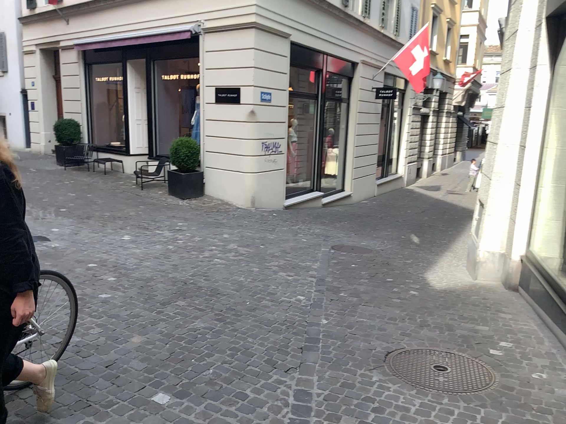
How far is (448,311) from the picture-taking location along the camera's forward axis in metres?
4.56

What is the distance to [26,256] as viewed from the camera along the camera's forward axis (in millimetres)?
1854

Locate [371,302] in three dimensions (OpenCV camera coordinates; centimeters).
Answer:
(94, 91, 475)

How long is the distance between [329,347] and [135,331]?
149 centimetres

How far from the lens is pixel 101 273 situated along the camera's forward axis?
4.88 meters

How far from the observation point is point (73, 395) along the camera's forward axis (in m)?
2.62

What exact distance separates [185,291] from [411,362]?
2255 millimetres

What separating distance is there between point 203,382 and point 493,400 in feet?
5.84

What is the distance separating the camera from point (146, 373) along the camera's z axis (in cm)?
294

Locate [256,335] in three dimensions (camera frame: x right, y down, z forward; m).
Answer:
(-0.17, 0.98, 3.72)

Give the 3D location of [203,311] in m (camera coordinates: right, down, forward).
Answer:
(-0.66, 0.87, 4.13)

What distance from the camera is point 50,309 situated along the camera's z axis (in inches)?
152

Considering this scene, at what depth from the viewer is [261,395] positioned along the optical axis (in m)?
2.81

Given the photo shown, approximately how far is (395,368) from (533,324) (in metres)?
1.75

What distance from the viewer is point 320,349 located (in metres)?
3.57

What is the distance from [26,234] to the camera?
1.85 meters
